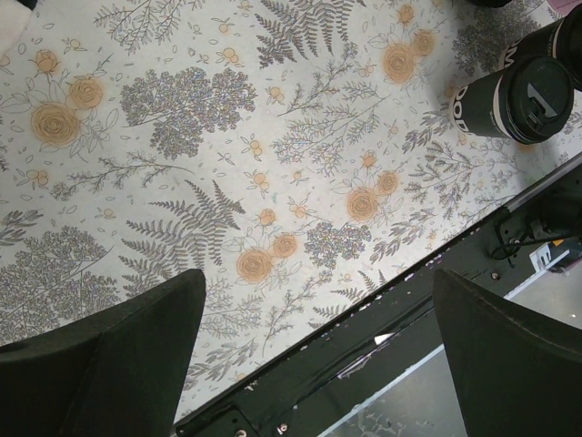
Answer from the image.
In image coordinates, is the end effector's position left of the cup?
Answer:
Yes
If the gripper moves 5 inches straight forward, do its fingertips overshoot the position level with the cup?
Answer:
No
